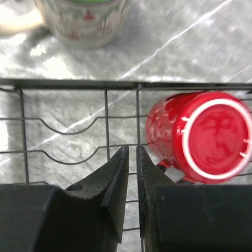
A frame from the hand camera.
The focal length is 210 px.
* **depth reading for the point at 169,154:** 17.9cm.
* **the point at 116,75 z-depth:** 26.2cm.
* **the red mug near 203,136 camera range:** 17.1cm.
* **range the red mug near 203,136 to the point at 8,176:** 22.4cm.
* **the point at 24,37 camera range:** 24.2cm.
* **nearer item, the point at 197,142 vs the point at 8,176:** The point at 197,142.
* **z offset the point at 31,71 from the point at 182,97:** 5.5cm.
